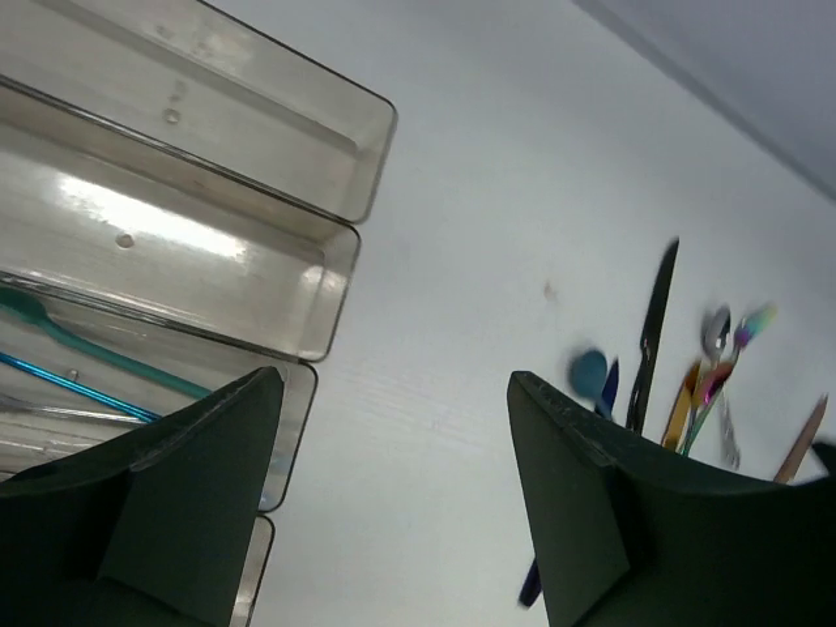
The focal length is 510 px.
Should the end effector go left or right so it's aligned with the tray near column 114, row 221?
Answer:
Left
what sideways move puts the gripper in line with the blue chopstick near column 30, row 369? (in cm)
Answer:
Left: 19.2 cm
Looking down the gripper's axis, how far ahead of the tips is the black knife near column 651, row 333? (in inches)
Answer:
Around 7.8 in
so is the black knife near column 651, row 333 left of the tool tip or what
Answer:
No
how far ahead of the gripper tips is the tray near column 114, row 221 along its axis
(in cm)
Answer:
Around 13.8 cm
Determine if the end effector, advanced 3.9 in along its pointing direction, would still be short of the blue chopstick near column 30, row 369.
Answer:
No
